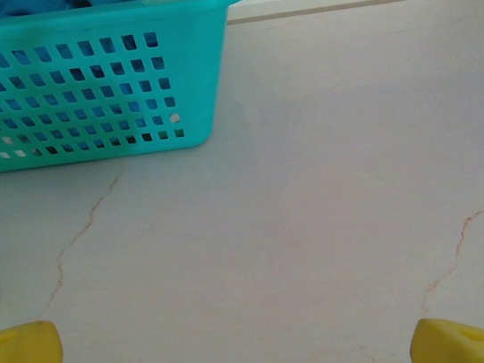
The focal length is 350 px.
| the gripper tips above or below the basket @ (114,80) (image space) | below |
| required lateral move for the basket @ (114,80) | left |
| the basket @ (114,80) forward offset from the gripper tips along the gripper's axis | 12.1 centimeters |
